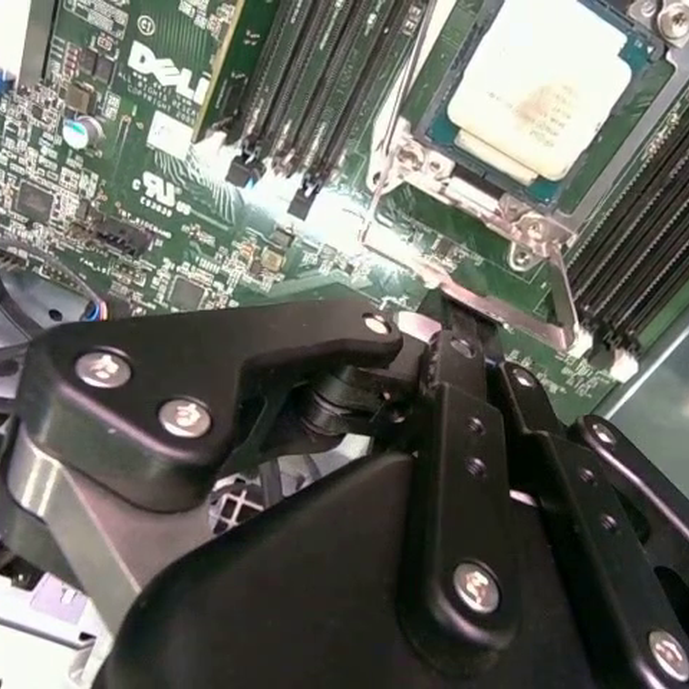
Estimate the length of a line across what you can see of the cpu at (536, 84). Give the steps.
True span ~ 4.4 cm
Opposite edges: (477, 49), (602, 124)
Span in the image = sqrt((602 - 477)**2 + (124 - 49)**2) = 146 px
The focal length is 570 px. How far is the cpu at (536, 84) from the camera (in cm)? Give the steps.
Depth = focal length * true span / span in the image = 570 * 4.4 / 146 = 17.2 cm
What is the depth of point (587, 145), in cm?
17.3
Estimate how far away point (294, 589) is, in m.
0.062
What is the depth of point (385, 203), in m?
0.193
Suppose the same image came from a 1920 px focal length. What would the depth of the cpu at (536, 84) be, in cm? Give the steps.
Depth = focal length * true span / span in the image = 1920 * 4.4 / 146 = 57.9 cm
